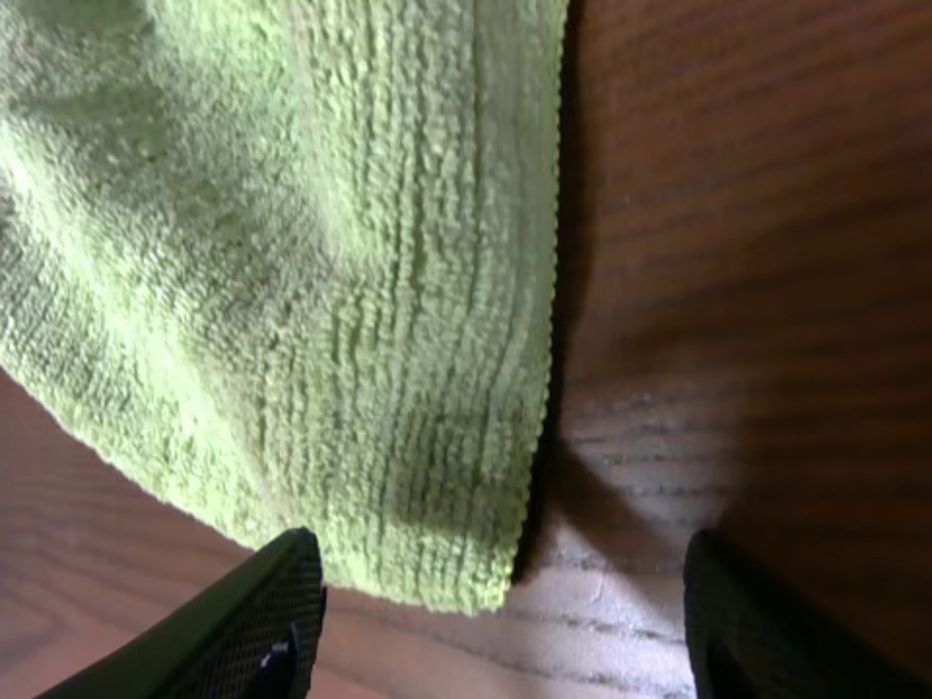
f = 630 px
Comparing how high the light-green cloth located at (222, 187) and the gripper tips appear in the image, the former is higher.
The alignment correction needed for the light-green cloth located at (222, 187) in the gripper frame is 5.9 centimetres left and 4.6 centimetres up.
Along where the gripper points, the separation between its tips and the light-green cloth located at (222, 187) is 6.4 centimetres.
